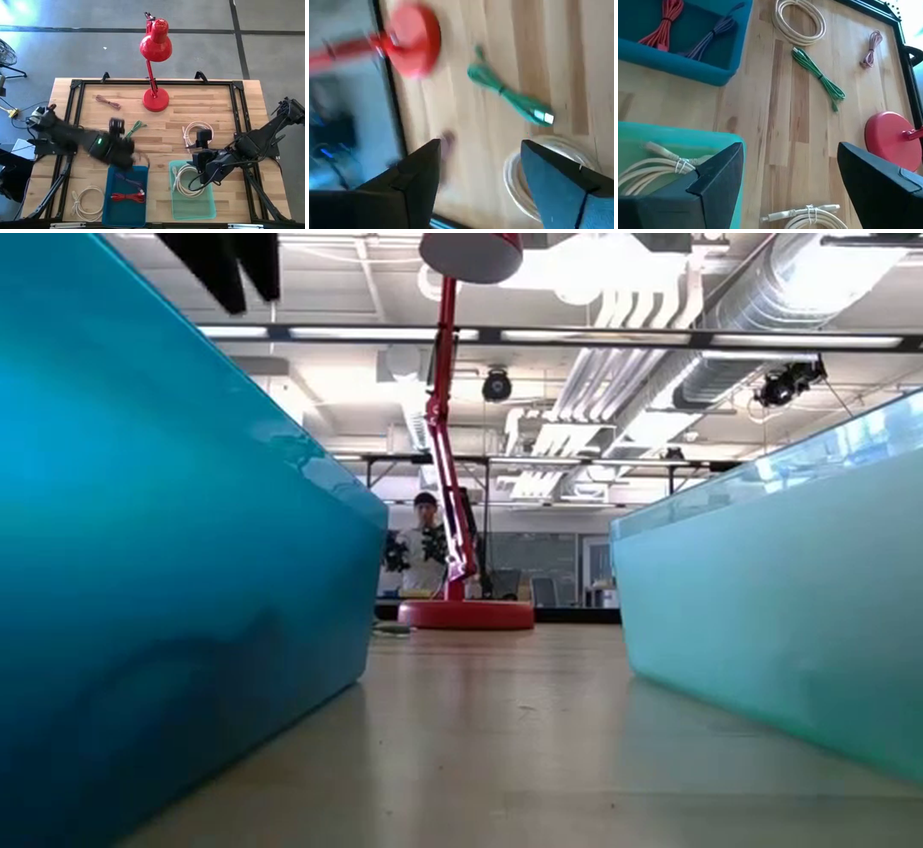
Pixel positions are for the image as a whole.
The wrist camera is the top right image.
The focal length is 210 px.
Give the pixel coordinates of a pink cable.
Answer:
(872, 49)

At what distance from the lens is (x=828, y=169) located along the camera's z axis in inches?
15.66

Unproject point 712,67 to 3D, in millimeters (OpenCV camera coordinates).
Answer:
(-89, -72, 316)

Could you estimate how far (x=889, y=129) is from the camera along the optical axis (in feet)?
1.501

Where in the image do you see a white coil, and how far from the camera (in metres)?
[801,20], 0.525 metres

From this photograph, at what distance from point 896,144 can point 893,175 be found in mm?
449

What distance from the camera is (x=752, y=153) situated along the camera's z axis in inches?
14.02

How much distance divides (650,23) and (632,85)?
129 millimetres

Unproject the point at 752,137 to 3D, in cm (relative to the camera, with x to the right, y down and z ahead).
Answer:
(-3.2, 4.1, 36.6)

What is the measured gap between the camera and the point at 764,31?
1.530 feet

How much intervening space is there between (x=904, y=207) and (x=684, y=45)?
16.14 inches

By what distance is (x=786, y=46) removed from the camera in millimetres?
475

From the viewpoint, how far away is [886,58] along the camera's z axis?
0.598 m

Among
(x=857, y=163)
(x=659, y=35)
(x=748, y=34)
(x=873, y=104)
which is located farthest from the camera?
(x=873, y=104)

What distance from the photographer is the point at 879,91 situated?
1.757ft

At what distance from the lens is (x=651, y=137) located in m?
0.292

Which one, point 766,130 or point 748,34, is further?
point 748,34

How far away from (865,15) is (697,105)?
0.597 meters

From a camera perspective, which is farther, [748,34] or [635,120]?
[748,34]
